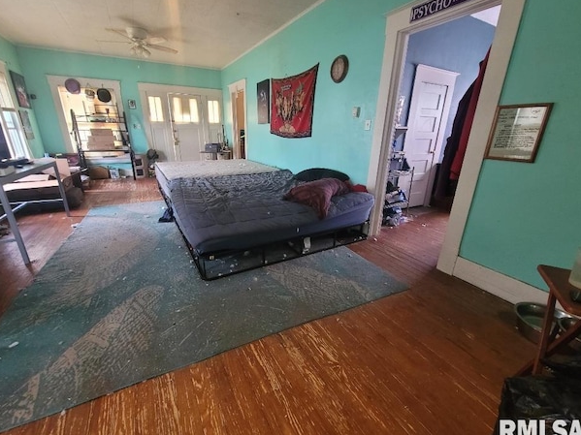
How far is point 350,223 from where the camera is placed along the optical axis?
2677 millimetres

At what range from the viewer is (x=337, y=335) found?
1.58 m

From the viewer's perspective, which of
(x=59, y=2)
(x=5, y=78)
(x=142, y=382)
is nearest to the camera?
(x=142, y=382)

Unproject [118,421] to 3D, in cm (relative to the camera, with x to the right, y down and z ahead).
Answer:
(-73, 87, 108)

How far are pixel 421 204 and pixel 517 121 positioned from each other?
8.33 ft

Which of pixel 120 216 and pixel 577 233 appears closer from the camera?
pixel 577 233

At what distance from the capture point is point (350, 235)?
2977 millimetres

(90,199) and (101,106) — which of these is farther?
(101,106)

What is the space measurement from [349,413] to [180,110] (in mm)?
7057

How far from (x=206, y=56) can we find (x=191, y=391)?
20.0ft

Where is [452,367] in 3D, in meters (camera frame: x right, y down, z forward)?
(0.86, 0.80, 1.40)

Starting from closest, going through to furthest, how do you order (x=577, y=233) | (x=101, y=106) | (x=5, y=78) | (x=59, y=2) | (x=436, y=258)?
(x=577, y=233)
(x=436, y=258)
(x=59, y=2)
(x=5, y=78)
(x=101, y=106)

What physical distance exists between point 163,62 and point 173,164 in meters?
3.09

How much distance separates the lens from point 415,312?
1805 mm

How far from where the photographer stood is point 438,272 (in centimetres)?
230

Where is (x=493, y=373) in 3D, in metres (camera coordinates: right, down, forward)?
(1.05, 0.81, 1.37)

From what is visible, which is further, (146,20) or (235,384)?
(146,20)

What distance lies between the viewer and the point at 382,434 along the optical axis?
108 cm

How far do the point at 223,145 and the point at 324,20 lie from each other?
4.33m

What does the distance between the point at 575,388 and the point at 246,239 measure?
178 cm

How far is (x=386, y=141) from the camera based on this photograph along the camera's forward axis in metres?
2.66

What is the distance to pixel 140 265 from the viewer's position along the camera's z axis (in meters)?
2.26

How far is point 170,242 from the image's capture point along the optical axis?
271cm
